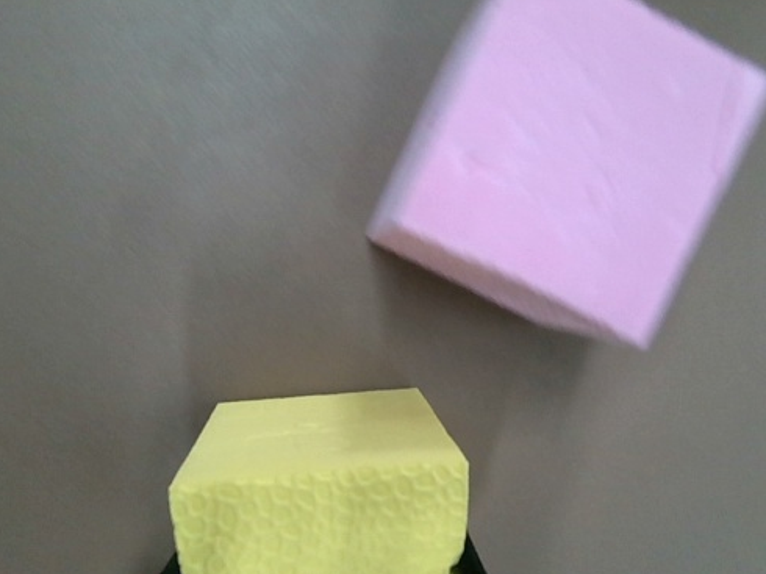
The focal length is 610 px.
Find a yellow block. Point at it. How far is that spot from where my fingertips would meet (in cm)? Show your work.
Where the fingertips would meet: pixel (329, 543), depth ~ 16.4 cm
Yellow block: pixel (319, 507), depth ~ 11.9 cm
Forward = object depth - fingertip depth = 11.9 - 16.4 = -4.5 cm
Right of the fingertips ~ 0.1 cm
Down from the fingertips ~ -2.4 cm
Distance = sqrt(forward**2 + right**2 + down**2) = sqrt((-4.5)**2 + 0.1**2 + (-2.4)**2) = 5.1 cm
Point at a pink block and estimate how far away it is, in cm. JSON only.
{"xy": [582, 132], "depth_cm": 12.4}
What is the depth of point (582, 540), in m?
0.197
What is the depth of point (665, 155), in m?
0.126
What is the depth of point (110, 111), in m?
0.169
